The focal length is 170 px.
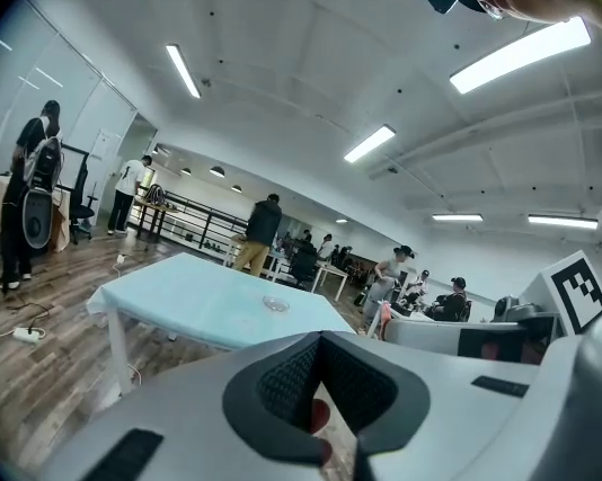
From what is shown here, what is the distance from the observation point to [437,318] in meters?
2.021

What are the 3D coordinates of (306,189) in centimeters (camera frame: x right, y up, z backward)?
(10.6, 114.5, -377.2)

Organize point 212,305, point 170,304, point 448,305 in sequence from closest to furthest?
point 170,304 < point 212,305 < point 448,305

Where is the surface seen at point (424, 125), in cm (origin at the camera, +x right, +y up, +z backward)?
(183.1, 180.4, -196.2)

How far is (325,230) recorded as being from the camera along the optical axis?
5.969m

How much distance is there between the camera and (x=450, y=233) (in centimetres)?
378.8

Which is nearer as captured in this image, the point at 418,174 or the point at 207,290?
the point at 207,290

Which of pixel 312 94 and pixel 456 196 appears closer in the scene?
pixel 312 94

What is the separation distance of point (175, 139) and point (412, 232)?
6559 millimetres

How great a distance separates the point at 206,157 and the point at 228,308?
373.2cm

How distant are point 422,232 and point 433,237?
1.258 feet

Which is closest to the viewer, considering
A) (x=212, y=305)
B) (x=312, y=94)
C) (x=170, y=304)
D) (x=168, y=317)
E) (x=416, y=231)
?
(x=168, y=317)

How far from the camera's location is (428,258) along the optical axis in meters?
4.205

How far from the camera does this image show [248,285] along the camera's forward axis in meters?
1.040

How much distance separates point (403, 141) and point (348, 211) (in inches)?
76.73

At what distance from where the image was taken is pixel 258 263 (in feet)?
8.044

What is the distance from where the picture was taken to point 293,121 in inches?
131.54

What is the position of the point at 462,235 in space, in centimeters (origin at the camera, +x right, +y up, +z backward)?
(427.0, 19.1, -341.8)

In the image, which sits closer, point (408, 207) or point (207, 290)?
point (207, 290)

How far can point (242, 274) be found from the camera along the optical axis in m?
1.194

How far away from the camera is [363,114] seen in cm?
241.2

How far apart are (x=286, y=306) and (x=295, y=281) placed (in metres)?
3.011

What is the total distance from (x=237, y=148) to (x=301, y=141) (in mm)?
1412
